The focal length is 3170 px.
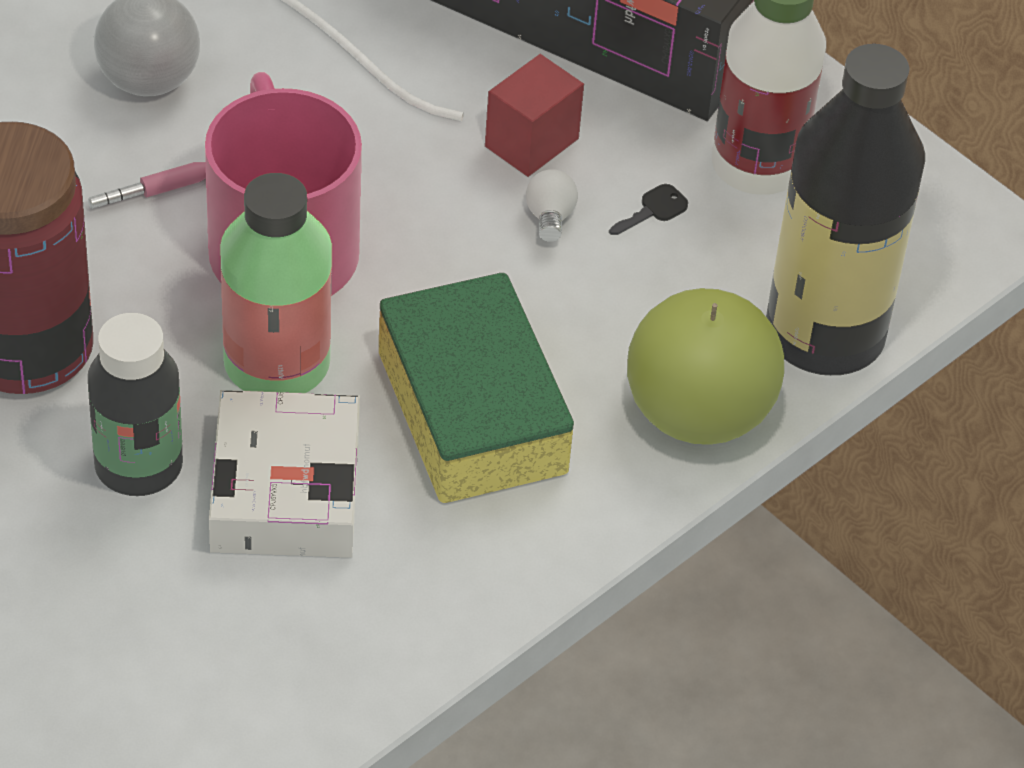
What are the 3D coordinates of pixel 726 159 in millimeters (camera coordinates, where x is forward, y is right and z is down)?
(1681, 114, -119)

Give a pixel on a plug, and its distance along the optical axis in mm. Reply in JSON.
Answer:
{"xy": [154, 184], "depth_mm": 1658}

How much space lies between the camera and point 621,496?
1.554m

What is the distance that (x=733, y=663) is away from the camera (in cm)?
251.6

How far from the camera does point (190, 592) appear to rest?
1.504 meters

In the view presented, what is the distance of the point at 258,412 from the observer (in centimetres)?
154.1

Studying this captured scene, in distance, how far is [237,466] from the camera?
4.984ft

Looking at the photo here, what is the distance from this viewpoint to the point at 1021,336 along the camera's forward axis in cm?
223.4

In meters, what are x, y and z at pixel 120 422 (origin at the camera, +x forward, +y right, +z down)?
(1.496, -0.185, 0.018)

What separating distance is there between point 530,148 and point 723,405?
0.215 metres

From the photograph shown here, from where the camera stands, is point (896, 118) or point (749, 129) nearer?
point (896, 118)

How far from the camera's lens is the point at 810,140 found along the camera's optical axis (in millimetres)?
1518

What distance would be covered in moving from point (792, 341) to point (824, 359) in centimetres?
1.9

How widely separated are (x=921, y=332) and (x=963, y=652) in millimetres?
914

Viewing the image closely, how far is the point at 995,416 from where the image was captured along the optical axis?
7.568ft

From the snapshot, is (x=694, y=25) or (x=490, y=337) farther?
(x=694, y=25)

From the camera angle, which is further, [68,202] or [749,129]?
[749,129]

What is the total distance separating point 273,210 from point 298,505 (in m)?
0.140
